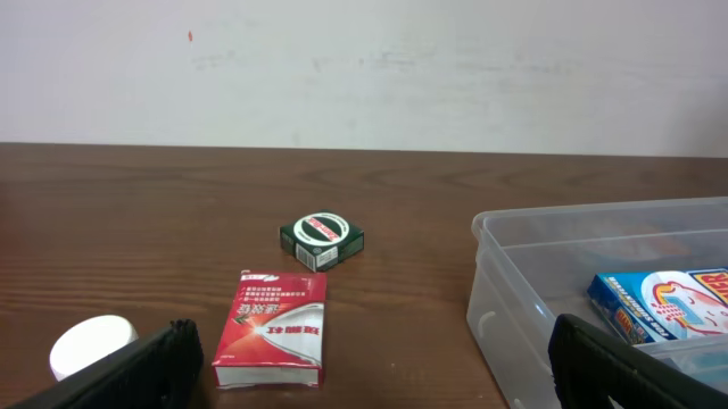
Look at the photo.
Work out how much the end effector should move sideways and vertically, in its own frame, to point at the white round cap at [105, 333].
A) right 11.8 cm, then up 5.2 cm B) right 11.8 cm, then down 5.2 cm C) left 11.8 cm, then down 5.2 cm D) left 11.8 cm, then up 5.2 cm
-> C) left 11.8 cm, then down 5.2 cm
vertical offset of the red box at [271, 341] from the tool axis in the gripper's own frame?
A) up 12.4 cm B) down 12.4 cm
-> B) down 12.4 cm
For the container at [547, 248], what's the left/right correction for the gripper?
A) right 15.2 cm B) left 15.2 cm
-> A) right 15.2 cm
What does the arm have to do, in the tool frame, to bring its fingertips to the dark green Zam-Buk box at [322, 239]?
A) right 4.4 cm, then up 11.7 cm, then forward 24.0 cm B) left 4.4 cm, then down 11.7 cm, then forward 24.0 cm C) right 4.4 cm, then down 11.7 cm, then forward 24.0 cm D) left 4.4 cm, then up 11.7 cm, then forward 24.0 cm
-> B) left 4.4 cm, then down 11.7 cm, then forward 24.0 cm
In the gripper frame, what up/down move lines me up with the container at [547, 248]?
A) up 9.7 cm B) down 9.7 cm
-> B) down 9.7 cm
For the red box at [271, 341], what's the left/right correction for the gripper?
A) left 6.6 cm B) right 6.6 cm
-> A) left 6.6 cm
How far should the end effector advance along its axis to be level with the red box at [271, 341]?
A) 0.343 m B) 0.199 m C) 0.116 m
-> C) 0.116 m
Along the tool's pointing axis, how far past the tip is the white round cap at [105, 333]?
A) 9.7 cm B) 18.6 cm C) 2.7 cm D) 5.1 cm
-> D) 5.1 cm
